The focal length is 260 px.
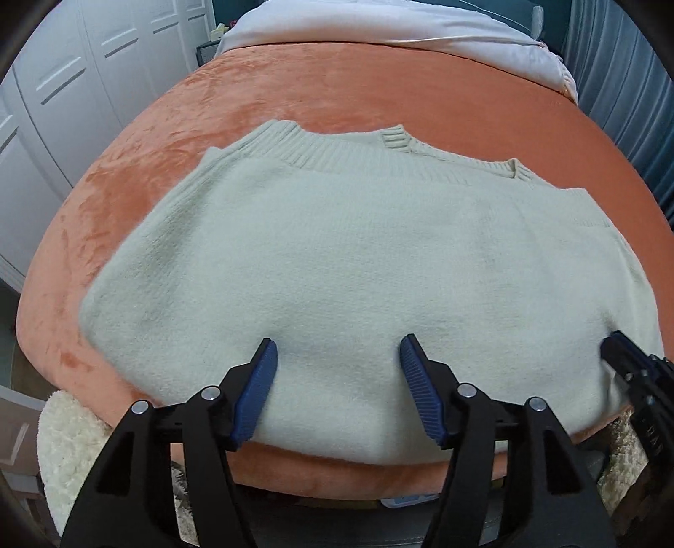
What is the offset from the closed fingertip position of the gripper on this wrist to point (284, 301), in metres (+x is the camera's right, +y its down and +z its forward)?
(-0.026, -0.022, 0.000)

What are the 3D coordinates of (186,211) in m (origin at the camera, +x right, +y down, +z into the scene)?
(-0.105, -0.046, 0.157)

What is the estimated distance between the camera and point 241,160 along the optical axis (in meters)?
0.188

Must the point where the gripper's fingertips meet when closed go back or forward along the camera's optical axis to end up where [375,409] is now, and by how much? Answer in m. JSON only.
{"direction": "back", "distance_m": 0.024}

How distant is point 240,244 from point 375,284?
8.3 centimetres

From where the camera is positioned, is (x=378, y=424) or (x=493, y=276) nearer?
(x=378, y=424)

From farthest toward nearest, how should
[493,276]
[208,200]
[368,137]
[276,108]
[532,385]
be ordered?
[276,108], [368,137], [208,200], [493,276], [532,385]

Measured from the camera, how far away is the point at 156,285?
13.2 centimetres

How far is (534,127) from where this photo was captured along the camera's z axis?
359mm

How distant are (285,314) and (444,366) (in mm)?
78

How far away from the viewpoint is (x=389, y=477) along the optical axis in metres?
0.120

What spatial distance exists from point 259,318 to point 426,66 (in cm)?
74.4

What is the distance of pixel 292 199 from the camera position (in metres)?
0.170

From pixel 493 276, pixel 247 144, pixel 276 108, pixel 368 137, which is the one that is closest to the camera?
pixel 493 276

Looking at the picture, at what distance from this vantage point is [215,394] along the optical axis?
0.233 ft

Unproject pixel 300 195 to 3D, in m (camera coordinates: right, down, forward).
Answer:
(-0.025, -0.055, 0.172)

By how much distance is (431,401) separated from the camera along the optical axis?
0.243ft

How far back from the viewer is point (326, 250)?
146mm

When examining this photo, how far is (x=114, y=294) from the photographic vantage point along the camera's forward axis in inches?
4.73

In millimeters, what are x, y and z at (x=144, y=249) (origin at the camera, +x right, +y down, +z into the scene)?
(-125, -18, 135)

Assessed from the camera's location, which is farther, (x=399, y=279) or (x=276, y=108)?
(x=276, y=108)

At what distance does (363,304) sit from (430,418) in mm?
69

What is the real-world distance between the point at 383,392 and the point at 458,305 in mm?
61

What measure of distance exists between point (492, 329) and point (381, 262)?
7.4cm

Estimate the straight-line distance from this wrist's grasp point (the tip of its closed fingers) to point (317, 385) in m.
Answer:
0.025

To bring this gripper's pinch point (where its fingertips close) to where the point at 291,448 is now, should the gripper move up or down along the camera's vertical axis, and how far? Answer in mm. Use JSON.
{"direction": "down", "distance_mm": 50}

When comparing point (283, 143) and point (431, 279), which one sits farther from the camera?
point (283, 143)
